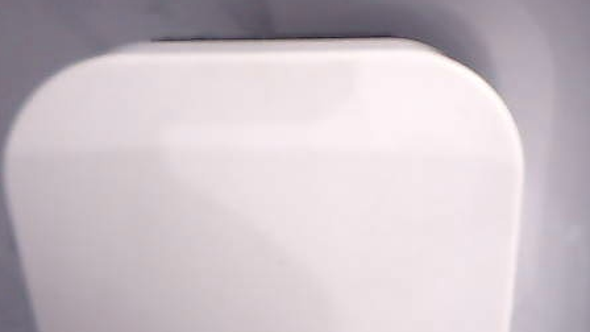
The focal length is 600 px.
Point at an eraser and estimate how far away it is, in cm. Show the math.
Pixel: (271, 294)
Opposite edges: (26, 285), (512, 285)
Size in the image = 512 − 26 = 486 px
Physical size ≈ 6.2 cm
Distance from the camera = focal length × physical size ÷ size in the image = 600 × 6.2 ÷ 486 = 7.7 cm
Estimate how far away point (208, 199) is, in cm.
7.3
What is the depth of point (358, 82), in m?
0.069
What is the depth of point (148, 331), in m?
0.078
